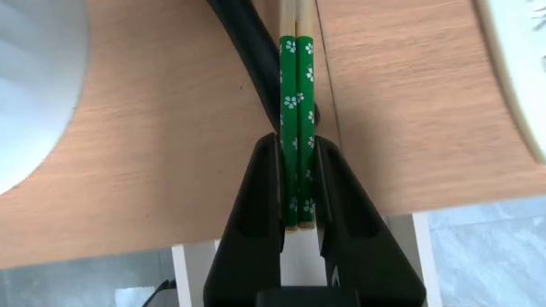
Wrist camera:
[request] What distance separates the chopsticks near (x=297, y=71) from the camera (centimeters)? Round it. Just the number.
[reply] 13
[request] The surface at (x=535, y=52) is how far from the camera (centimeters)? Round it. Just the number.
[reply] 12
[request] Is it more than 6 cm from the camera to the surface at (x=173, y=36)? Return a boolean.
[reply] True
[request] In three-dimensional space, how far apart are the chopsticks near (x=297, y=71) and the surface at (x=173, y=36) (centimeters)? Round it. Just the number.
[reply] 7
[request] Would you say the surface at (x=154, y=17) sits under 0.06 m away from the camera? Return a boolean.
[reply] False
